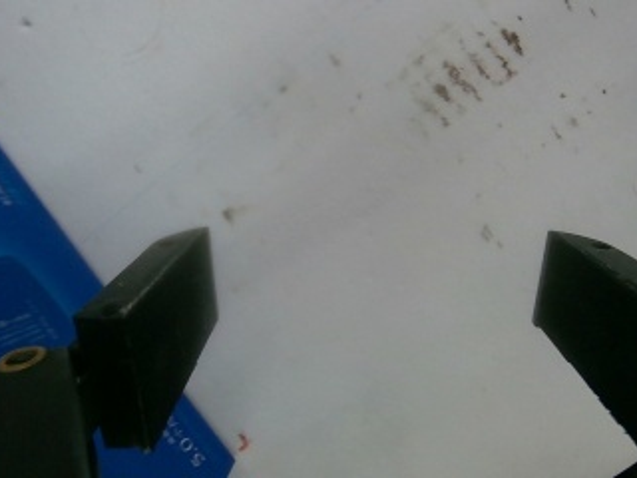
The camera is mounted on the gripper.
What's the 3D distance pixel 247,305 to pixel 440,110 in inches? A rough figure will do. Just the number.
6
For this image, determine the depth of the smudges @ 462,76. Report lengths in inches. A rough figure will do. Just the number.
9
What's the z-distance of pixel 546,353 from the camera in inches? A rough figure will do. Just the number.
10
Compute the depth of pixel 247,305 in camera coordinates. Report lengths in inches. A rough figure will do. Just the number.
10
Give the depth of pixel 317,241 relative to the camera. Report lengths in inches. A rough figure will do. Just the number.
10
